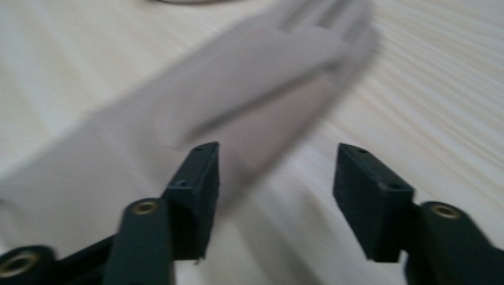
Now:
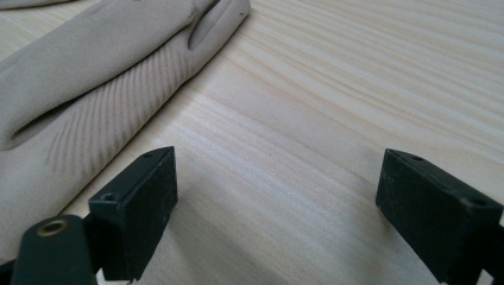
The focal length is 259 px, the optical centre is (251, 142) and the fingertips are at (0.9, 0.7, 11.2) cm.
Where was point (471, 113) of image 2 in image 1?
out of view
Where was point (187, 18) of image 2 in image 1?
[335, 55]
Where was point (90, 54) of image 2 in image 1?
[251, 76]
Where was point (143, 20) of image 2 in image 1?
[295, 50]
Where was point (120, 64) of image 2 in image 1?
[274, 89]
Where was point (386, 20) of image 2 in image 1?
out of view
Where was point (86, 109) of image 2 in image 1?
[241, 125]
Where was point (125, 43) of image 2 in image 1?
[279, 71]
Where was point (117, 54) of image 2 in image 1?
[272, 80]
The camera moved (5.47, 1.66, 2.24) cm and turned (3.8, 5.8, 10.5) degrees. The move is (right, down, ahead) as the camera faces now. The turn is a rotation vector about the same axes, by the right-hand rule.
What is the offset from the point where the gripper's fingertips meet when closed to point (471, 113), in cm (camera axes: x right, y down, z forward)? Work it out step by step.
Same point in image 1: out of view, so can't triangulate
Depth ≈ 12.5 cm
Right of the camera = (x - centre x) × depth / focal length = (471 - 251) × 12.5 / 259 = 10.6 cm
Down from the camera = (y - centre y) × depth / focal length = (113 - 142) × 12.5 / 259 = -1.4 cm
Offset = (right, down, depth) - fingertips = (10.6, -1.4, 12.5) - (0.9, 0.7, 11.2) = (9.7, -2.1, 1.3) cm
Is that point where the fingertips would close? no
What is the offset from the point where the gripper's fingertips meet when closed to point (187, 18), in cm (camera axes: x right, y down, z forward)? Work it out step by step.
Same point in image 1: (335, 55)
Lens distortion: small
Without the rotation = (335, 55) rotated by (-3.8, -5.8, -10.5) degrees = (291, 65)
Disparity in x = 291 - 187 = 104 px
Pixels from centre = 291 - 251 = 40 px
Depth = (focal length × move right - pixels from centre × move ahead) / disparity = (259 × 5.47 - 40 × 2.24) / 104 = (1416.73 - 89.6) / 104 = 1327.13 / 104 = 12.8 cm
Right of the camera = (x - centre x) × depth / focal length = (187 - 251) × 12.8 / 259 = -3.2 cm
Down from the camera = (y - centre y) × depth / focal length = (18 - 142) × 12.8 / 259 = -6.1 cm
Offset = (right, down, depth) - fingertips = (-3.2, -6.1, 12.8) - (0.9, 0.7, 11.2) = (-4.1, -6.8, 1.6) cm
Is that point where the fingertips would close? no
